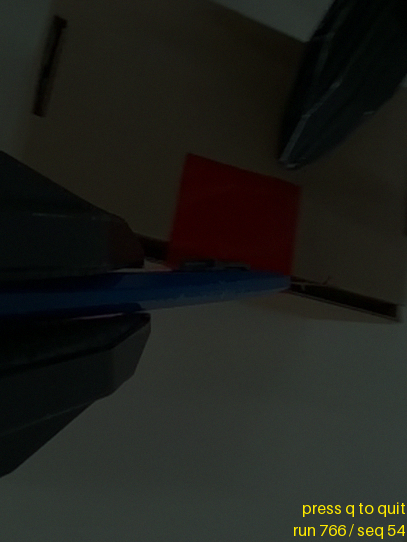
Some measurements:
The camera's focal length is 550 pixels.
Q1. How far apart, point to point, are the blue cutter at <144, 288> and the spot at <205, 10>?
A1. Approx. 118 mm.

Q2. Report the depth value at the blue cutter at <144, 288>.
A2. Approx. 86 mm.

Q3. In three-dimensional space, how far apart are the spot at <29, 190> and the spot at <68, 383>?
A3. Approx. 24 mm.

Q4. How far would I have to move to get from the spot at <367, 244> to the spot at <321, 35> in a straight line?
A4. Approx. 68 mm.

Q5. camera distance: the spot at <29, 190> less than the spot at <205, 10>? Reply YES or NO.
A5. YES.

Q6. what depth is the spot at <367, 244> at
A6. Approx. 185 mm.

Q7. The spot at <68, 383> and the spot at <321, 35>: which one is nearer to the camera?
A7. The spot at <68, 383>.

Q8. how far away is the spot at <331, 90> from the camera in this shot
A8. Approx. 158 mm.

